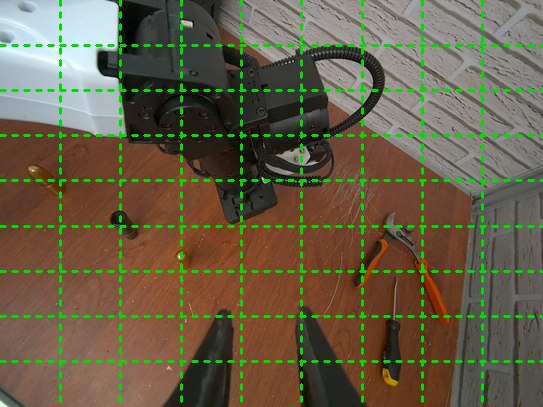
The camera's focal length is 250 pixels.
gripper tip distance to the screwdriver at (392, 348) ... 419 mm.
